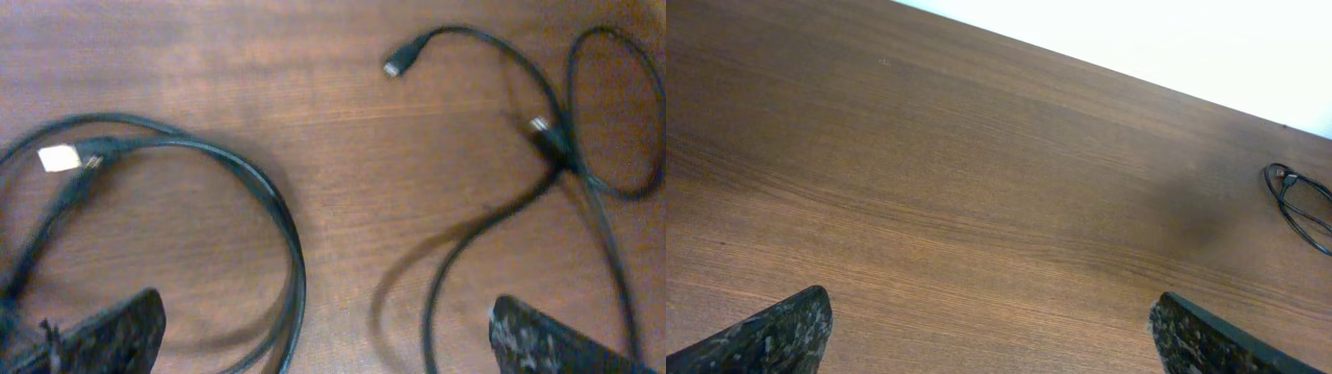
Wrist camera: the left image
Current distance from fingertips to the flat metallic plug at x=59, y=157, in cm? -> 17.9 cm
